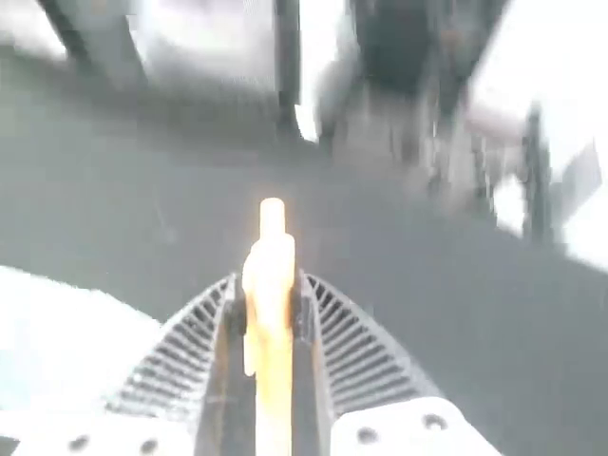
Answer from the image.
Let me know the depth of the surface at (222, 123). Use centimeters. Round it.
56
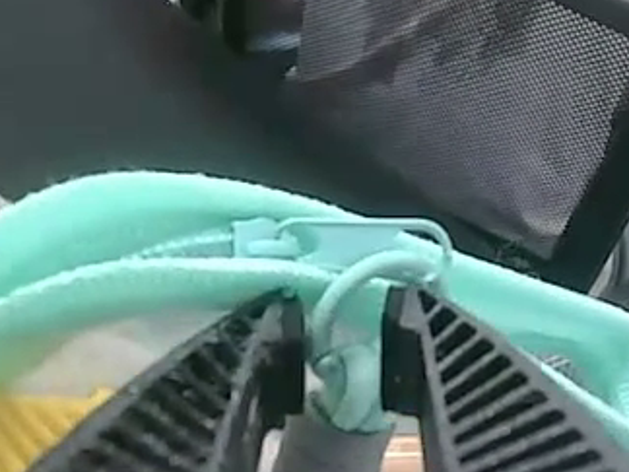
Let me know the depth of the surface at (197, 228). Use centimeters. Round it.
13
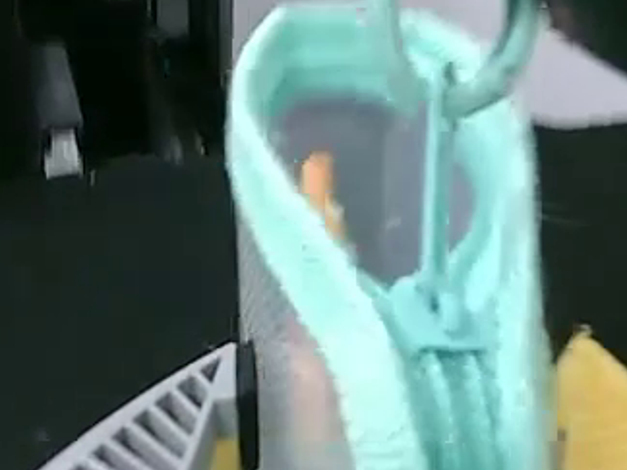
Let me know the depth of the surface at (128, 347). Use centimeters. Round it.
38
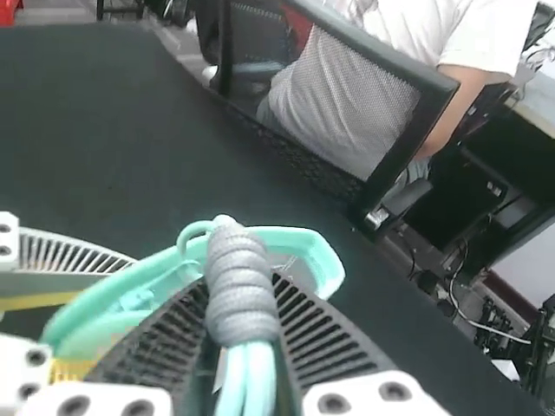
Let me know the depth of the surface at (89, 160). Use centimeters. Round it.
44
